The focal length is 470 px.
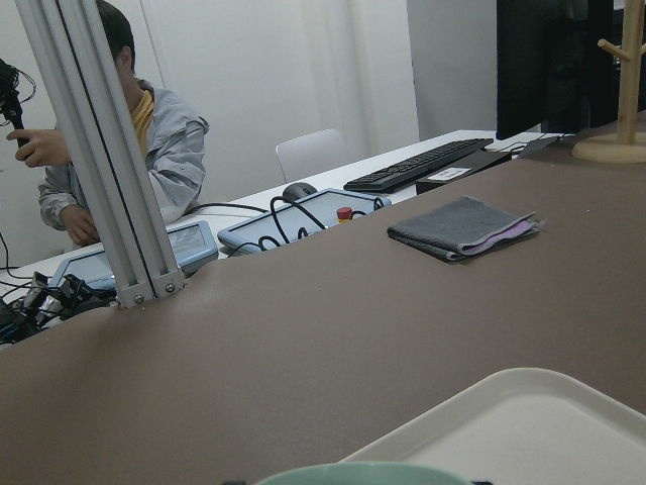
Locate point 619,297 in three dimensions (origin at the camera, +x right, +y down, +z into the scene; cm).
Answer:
(22.8, 4.0, 36.1)

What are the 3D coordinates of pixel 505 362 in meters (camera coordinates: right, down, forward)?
(0.122, 0.079, 0.316)

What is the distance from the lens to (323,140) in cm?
195.0

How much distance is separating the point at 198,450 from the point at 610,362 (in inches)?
10.40

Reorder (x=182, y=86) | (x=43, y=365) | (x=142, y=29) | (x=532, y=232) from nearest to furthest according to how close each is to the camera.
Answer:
(x=43, y=365), (x=532, y=232), (x=142, y=29), (x=182, y=86)

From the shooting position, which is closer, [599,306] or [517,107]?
[599,306]

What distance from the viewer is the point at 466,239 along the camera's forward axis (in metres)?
0.48

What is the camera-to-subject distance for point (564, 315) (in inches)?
13.88

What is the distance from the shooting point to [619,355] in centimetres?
30.1

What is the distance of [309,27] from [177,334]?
2447 mm

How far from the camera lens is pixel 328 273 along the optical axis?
1.616 ft

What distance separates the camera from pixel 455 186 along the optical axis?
70.0 centimetres

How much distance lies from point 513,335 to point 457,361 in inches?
1.93

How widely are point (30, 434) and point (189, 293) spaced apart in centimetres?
20.3

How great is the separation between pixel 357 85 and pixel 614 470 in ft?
8.32

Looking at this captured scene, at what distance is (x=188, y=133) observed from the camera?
51.25 inches

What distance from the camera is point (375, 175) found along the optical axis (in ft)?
3.83

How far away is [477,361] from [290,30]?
251.7 centimetres

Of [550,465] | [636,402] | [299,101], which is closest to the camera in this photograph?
[550,465]

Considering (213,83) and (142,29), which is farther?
(213,83)

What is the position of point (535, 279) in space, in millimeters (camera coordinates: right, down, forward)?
(185, 30, 409)

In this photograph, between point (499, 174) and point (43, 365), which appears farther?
point (499, 174)

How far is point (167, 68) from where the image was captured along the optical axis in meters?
2.25
